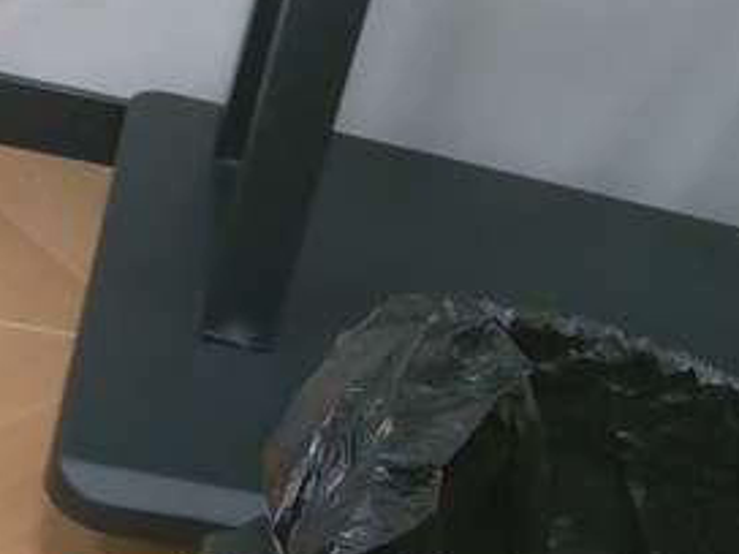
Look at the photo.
Tell me: the black bag liner at column 669, row 484 or pixel column 270, row 1, which is nearer the camera?
The black bag liner at column 669, row 484 is closest.

At what distance from the camera does pixel column 620, row 294 appear?
Roughly 79.2 cm from the viewpoint.

If I'm looking through this camera, how far away is pixel column 232, row 126?
It's roughly 75.7 cm from the lens.

In terms of distance to the camera, which is greater: pixel column 110, row 482 or pixel column 487, row 90?
Pixel column 487, row 90 is further.

What distance separates pixel column 558, row 221 from the camera?
Estimated at 85.6 cm.

I want to know how far pixel column 427, row 167 is from the camera.
Approximately 86.6 cm.

What's the straight distance from pixel column 110, row 482 over to the black bag liner at column 669, row 484?
About 29.1 cm, straight-line.

